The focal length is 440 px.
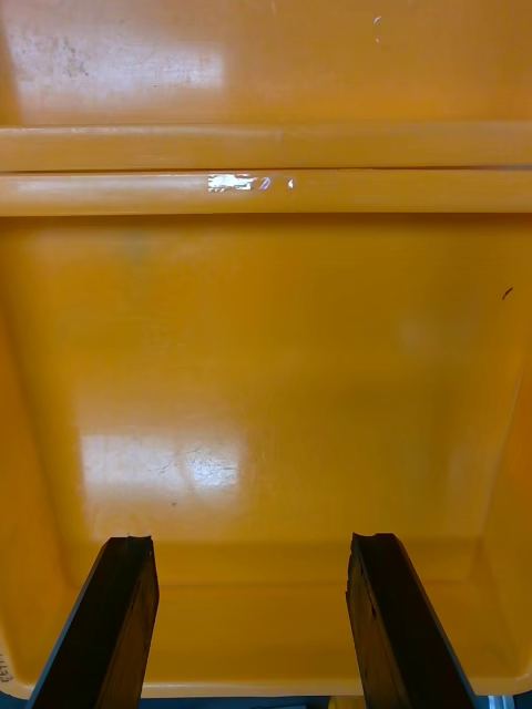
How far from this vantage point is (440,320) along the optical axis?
245 mm

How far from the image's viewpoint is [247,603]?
30.9 centimetres

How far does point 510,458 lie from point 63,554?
1.005 feet

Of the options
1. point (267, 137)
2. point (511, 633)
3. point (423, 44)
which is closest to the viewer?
point (267, 137)

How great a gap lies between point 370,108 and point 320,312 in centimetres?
10.4

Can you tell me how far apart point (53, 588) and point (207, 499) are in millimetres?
124

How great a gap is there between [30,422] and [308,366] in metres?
0.172

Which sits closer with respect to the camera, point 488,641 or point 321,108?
point 321,108

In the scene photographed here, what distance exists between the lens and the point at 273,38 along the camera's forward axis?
0.196m

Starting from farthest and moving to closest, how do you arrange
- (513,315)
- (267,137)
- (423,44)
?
(513,315) > (423,44) > (267,137)

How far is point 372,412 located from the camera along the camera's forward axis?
26.7 cm

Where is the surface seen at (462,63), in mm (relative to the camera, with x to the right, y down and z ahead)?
(96, -130, 200)

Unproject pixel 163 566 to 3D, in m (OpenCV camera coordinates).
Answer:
(-0.066, 0.160, 0.311)

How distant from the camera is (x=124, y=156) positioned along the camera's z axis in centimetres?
15.5

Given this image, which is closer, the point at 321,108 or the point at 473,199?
the point at 473,199

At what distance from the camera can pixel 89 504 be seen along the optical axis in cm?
29.0

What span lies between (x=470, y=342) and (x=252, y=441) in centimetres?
14.2

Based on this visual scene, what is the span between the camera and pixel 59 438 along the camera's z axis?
271mm

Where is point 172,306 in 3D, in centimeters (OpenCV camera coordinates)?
(-4.6, -2.1, 24.0)

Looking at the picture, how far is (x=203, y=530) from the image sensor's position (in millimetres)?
299

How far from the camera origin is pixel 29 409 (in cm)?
26.1

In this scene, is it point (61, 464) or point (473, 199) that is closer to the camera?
point (473, 199)

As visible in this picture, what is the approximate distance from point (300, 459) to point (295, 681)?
0.140 m
